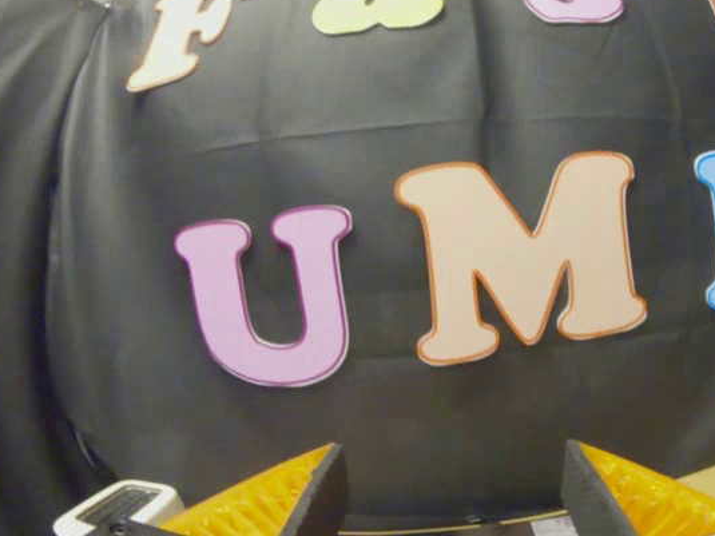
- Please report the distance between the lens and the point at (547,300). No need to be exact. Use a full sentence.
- From where the picture was taken, the point at (547,300) is about 55 centimetres away.
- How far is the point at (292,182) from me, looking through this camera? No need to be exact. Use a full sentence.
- Relative to the camera, the point at (292,182) sits at a depth of 62 centimetres.
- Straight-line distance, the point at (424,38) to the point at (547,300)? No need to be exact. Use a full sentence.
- distance from the point at (424,38) to the point at (547,300) is roughly 51 centimetres
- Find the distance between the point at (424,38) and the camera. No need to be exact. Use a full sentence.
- In camera coordinates, the point at (424,38) has a depth of 61 centimetres.
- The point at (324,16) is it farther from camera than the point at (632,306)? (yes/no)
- Yes.
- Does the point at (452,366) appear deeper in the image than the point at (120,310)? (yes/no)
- No.
